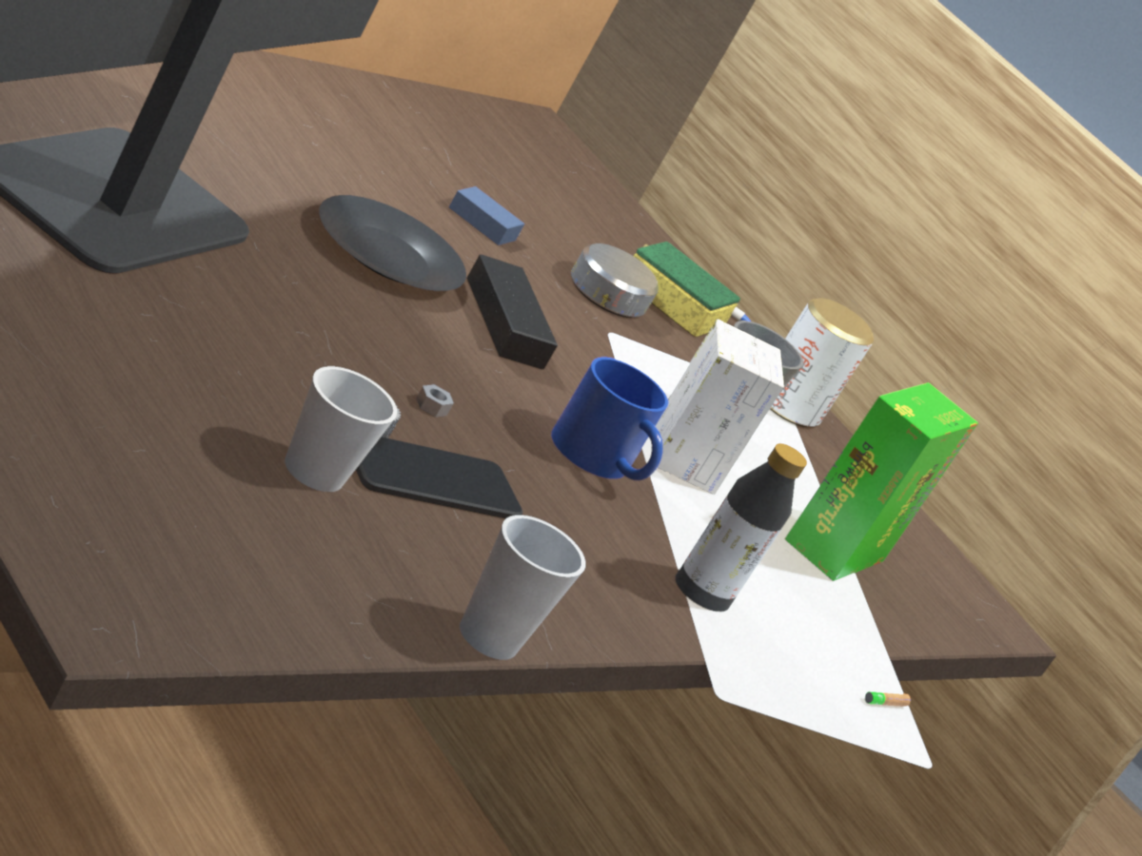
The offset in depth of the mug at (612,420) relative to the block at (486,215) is -0.3 m.
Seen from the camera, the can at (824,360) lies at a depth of 2.3 m.
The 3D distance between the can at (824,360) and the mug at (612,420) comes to 0.4 m.
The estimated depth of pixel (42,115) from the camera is 2.1 m.
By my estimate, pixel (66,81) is 2.2 m from the camera.
